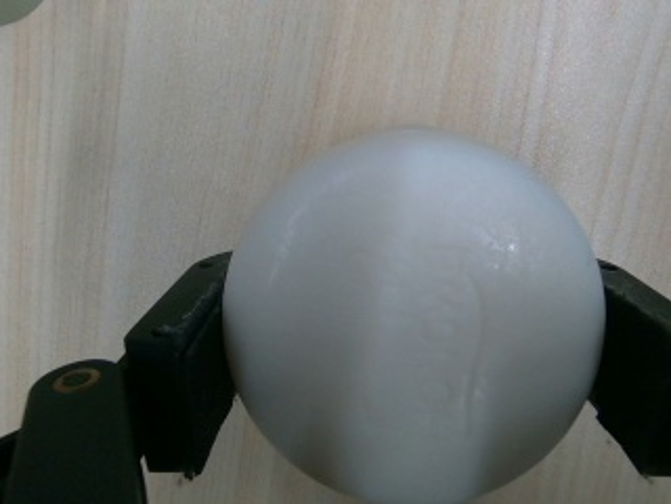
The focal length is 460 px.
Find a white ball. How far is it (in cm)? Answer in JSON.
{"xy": [414, 299], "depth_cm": 6.8}
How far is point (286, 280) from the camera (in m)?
0.071
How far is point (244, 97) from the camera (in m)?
0.117
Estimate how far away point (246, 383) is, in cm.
7.7
